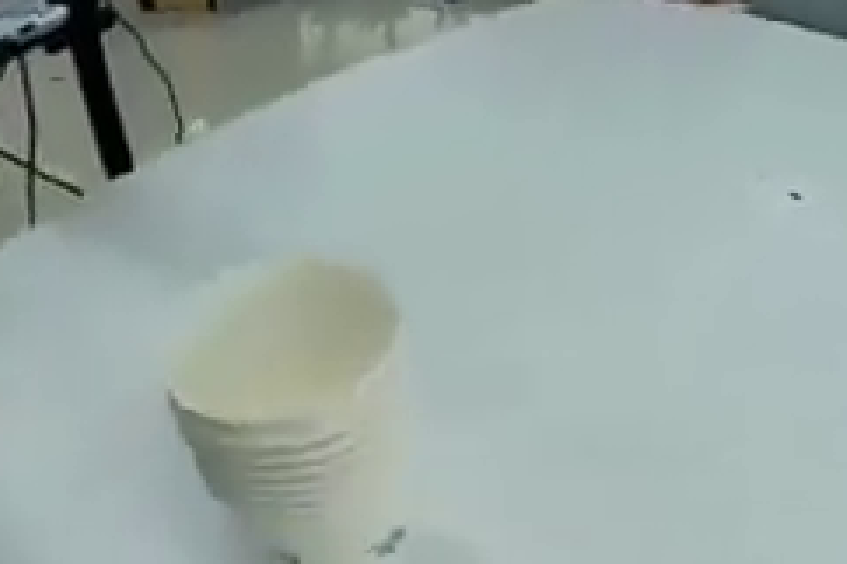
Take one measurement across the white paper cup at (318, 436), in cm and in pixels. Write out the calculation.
Actual size ~ 6.2 cm
Edge pixels: (183, 436), (397, 436)
Size in pixels = 397 - 183 = 214 px
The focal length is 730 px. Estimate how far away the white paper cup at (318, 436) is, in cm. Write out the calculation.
Depth = focal length * actual size / size in pixels = 730 * 6.2 / 214 = 21.1 cm
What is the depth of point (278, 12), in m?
4.006
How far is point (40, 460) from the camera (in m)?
0.317
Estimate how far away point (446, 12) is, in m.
3.716
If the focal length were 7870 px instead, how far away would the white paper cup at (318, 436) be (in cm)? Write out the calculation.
Depth = focal length * actual size / size in pixels = 7870 * 6.2 / 214 = 228.0 cm
